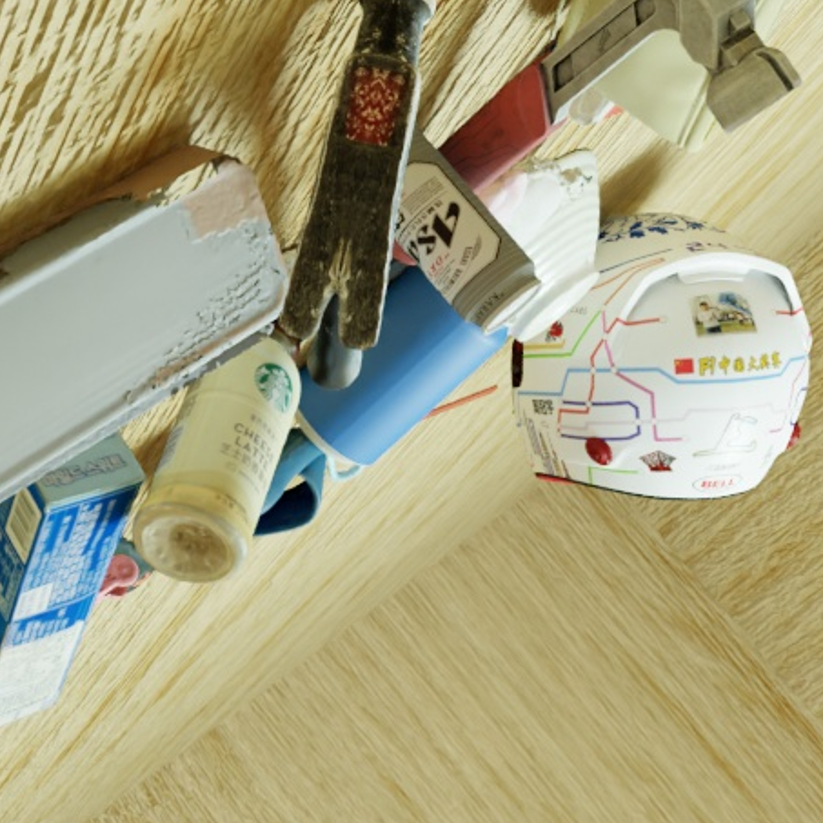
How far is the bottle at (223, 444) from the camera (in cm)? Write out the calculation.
Edge pixels: (273, 337), (170, 579)
Real size ≈ 13.1 cm
Size in the image = √((273 - 170)² + (579 - 337)²) = 263 px
Focal length ≈ 1670 px
Depth = focal length × real size / size in the image = 1670 × 13.1 / 263 = 83.2 cm
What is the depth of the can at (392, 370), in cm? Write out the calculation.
Edge pixels: (455, 309), (320, 444)
Real size ≈ 12.4 cm
Size in the image = √((455 - 320)² + (444 - 309)²) = 191 px
Depth = focal length × real size / size in the image = 1670 × 12.4 / 191 = 108.4 cm
